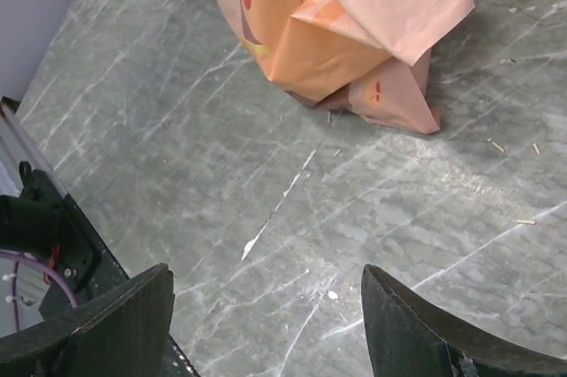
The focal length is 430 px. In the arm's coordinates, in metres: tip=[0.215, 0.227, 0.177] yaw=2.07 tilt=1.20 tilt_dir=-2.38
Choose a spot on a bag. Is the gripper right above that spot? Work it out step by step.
Bag: at (343, 33)
Spot straight below the gripper: (416, 300)
Offset right in the image ~ 0.001 m
Offset up in the image ~ 0.141 m
Image right, in the arm's axes = (cos(yaw), sin(yaw)) = (cos(2.07), sin(2.07)) = (-0.479, 0.878)
Image up, in the arm's axes = (-sin(yaw), cos(yaw)) = (-0.878, -0.479)
Move = offset right * image right + offset up * image up = 0.001 * (-0.479, 0.878) + 0.141 * (-0.878, -0.479) = (-0.124, -0.067) m
New position = tip + move = (0.215, 0.227) + (-0.124, -0.067) = (0.091, 0.160) m
Length of the move = sqrt((-0.124)**2 + (-0.067)**2) = 0.141 m
Lined up (within 0.02 m)? 0.141 >= 0.02, so no
